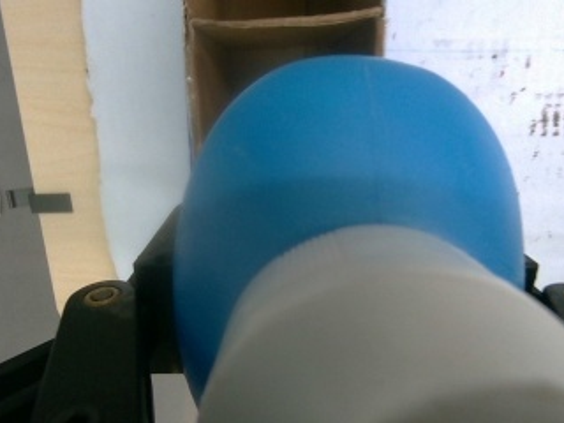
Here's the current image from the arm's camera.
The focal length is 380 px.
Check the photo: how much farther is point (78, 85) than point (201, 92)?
About 15.3 centimetres.

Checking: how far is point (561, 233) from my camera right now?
About 39.6 centimetres.

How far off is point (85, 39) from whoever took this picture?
About 34.8 centimetres.

